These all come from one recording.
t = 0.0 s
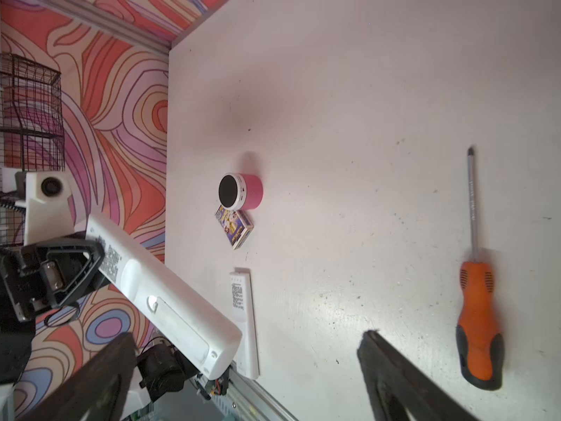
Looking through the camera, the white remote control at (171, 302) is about 181 mm away.
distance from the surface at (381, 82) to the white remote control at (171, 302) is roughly 319 mm
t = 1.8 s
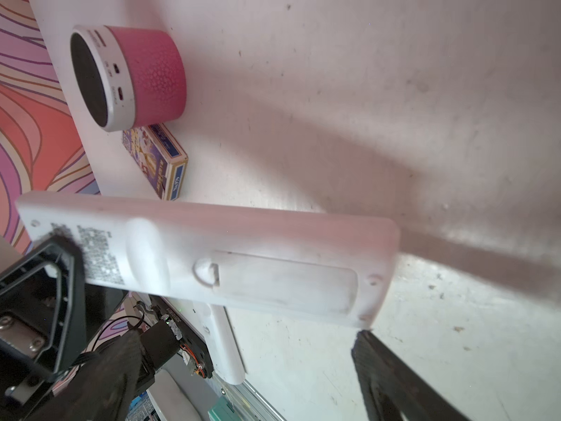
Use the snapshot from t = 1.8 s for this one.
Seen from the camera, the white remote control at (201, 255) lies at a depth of 98 mm.
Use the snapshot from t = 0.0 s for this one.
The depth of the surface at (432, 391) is 70 mm.
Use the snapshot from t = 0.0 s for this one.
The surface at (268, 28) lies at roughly 410 mm from the camera.
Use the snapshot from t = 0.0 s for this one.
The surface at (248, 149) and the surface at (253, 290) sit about 251 mm from each other.
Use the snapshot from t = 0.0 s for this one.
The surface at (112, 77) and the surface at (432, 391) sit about 836 mm from each other.
